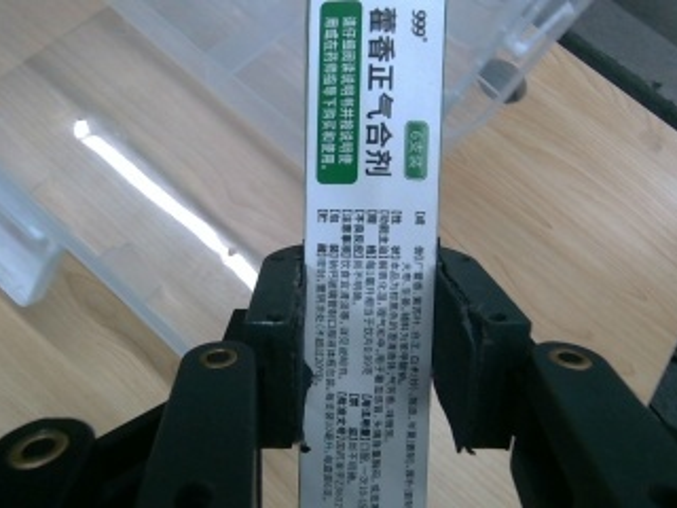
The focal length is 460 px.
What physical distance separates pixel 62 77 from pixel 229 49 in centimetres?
13.7

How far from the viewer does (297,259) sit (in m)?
0.096

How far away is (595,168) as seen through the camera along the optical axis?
1.401ft

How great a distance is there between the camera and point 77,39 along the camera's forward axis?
14.78 inches

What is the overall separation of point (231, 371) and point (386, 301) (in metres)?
0.039

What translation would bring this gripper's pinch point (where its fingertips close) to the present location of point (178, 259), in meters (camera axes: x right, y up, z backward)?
(-0.122, 0.003, -0.220)

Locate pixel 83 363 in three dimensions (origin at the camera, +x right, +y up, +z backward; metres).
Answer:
(-0.170, -0.072, -0.299)

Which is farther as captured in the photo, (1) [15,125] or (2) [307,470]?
(1) [15,125]

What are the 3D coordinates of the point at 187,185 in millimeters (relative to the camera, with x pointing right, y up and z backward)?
(-117, 53, -352)

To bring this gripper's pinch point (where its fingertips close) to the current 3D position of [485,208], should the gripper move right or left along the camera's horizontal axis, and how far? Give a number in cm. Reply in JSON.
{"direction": "right", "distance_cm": 11.9}

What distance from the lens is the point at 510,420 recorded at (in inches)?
3.03

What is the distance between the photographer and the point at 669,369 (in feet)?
3.589

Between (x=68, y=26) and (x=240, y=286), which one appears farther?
(x=68, y=26)

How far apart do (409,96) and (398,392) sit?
61 millimetres

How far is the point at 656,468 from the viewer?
50mm

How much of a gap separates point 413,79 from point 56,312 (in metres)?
0.306

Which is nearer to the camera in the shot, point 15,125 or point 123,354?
point 123,354

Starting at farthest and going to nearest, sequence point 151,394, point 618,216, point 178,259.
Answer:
point 618,216 → point 178,259 → point 151,394

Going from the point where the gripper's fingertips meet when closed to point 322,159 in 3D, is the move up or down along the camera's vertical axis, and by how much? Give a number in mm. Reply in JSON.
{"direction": "up", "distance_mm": 26}

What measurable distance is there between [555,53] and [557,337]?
0.286 metres

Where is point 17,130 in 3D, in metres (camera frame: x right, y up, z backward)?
(-0.245, 0.095, -0.341)

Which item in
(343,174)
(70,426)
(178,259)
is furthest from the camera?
(178,259)

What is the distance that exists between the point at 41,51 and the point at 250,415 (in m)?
0.428

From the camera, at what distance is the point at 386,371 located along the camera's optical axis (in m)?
0.096

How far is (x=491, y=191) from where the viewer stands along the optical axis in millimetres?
399

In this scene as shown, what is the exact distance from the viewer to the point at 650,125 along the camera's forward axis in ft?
1.496

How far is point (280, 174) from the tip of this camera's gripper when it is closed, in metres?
0.270
